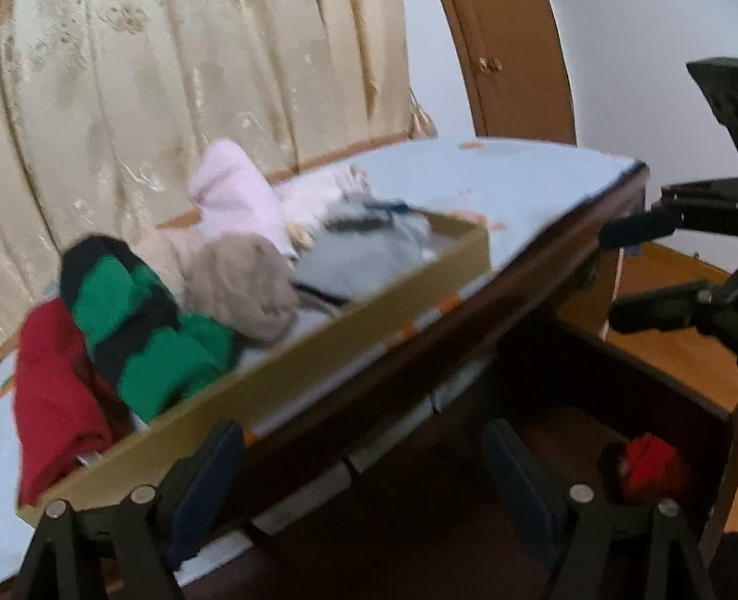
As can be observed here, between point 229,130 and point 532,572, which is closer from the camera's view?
point 532,572

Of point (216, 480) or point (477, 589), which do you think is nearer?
point (216, 480)

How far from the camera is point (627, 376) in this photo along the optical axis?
0.208 metres

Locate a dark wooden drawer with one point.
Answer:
[729, 442]

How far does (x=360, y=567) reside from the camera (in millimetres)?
201

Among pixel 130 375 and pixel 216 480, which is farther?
pixel 130 375

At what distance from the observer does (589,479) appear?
20.9cm

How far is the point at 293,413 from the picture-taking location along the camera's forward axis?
0.151m

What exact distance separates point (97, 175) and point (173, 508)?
25.63 inches

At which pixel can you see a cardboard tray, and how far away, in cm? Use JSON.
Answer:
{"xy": [370, 307], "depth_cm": 16.1}

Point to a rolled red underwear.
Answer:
[650, 466]

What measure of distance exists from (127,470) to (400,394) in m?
0.147

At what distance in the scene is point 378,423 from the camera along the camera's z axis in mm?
179

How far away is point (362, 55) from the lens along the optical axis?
64.3 cm

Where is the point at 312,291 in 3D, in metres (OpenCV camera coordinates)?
(-0.032, -0.005, 0.193)

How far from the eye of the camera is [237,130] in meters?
0.578

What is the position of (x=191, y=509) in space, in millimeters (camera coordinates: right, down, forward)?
(-44, 50, 64)

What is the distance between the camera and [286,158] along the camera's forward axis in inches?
26.29

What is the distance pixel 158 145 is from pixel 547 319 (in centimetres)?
66.3

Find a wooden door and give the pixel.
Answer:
(505, 43)

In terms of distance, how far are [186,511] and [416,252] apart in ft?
0.549
